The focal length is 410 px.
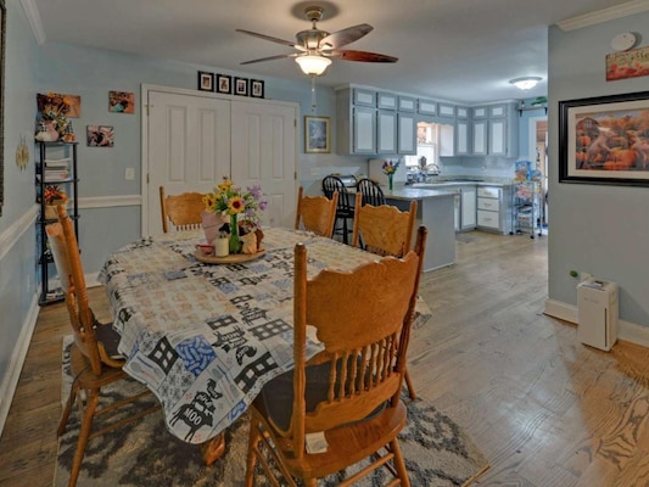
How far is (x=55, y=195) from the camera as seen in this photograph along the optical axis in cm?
352

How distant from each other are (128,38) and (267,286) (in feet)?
10.2

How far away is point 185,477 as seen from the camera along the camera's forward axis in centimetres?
158

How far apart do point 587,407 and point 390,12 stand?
2.75 meters

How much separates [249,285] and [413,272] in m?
0.70

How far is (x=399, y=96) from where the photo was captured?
6203mm

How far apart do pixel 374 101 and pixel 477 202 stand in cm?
274

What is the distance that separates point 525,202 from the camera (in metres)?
7.01

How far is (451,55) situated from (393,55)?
58cm

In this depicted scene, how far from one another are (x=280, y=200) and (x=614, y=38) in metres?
3.62

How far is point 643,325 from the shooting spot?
112 inches

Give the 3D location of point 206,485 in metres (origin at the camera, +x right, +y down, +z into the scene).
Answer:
(-0.45, 0.92, 1.55)

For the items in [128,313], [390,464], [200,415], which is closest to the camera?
[200,415]

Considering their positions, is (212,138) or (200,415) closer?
(200,415)

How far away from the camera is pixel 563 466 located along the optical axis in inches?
66.2

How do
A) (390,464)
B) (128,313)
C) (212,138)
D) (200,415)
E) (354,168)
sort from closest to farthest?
1. (200,415)
2. (128,313)
3. (390,464)
4. (212,138)
5. (354,168)

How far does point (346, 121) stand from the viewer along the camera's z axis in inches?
224

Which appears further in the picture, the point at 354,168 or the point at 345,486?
the point at 354,168

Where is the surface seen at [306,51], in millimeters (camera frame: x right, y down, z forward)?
(-127, -1314, 2818)

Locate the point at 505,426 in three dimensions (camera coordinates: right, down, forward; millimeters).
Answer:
(841, 851, 1940)

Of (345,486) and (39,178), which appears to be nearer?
(345,486)

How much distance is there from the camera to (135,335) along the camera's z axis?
121cm

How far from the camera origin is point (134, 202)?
421 cm
